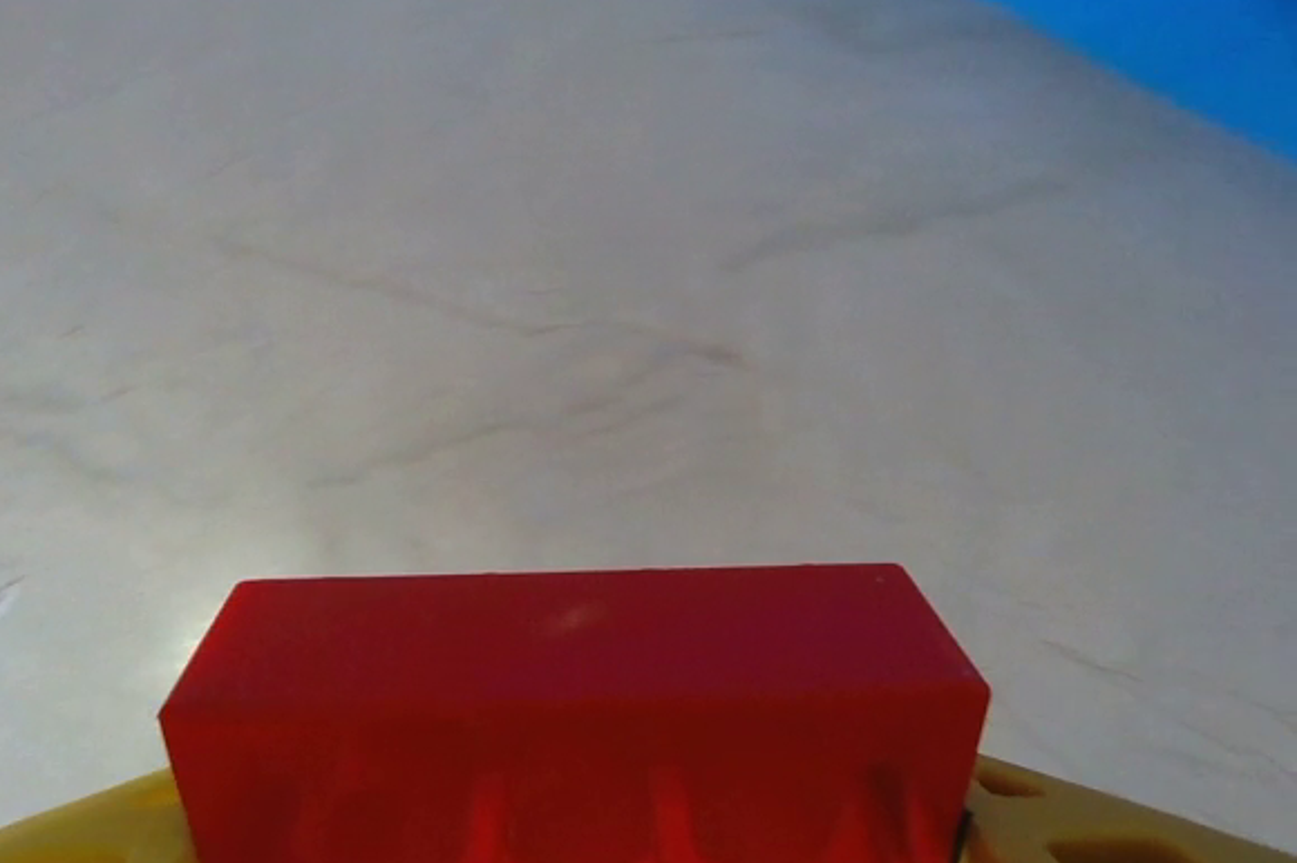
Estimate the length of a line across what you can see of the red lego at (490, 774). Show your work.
Real size: about 6.5 cm
Endpoints: (179, 785), (973, 758)
Size in pixels = sqrt((973 - 179)^2 + (785 - 758)^2) = 794 px
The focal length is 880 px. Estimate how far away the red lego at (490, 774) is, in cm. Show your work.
Distance from the camera = focal length * real size / size in pixels = 880 * 6.5 / 794 = 7.2 cm
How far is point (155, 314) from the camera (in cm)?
17.1
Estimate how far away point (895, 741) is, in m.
0.071
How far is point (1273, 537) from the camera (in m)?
0.173
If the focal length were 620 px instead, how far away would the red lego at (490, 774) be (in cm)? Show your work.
Distance from the camera = focal length * real size / size in pixels = 620 * 6.5 / 794 = 5.1 cm
